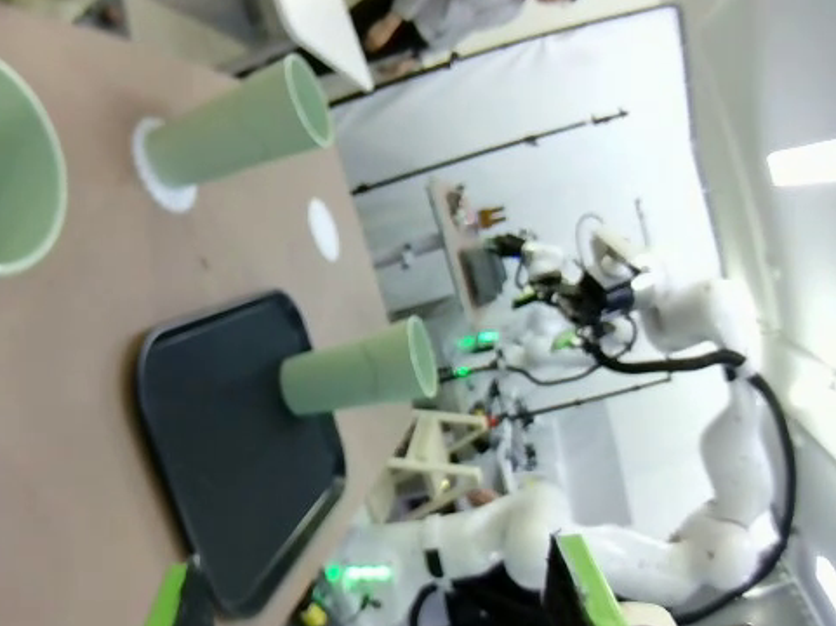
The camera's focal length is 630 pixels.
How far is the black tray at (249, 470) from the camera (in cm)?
61.4
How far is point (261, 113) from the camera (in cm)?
51.5
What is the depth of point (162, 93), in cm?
61.4
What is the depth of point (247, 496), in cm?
58.6
